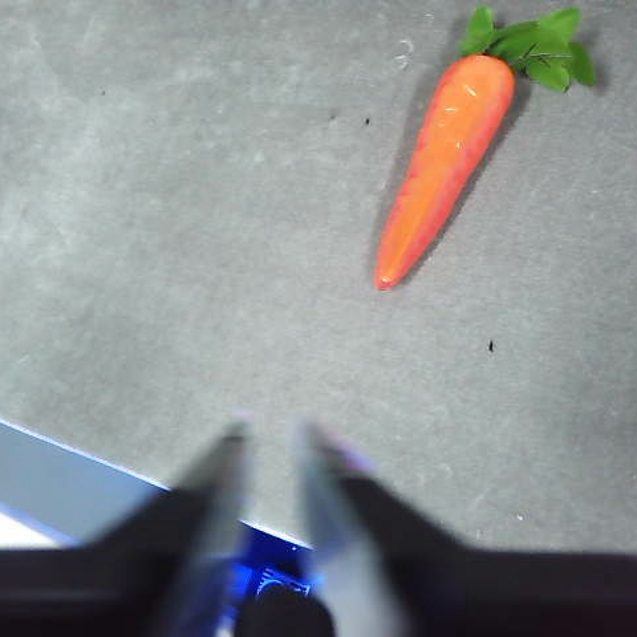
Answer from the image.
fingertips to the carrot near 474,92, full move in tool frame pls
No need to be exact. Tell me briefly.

0.11 metres right, 0.07 metres up and 0.23 metres forward, gripper frame.

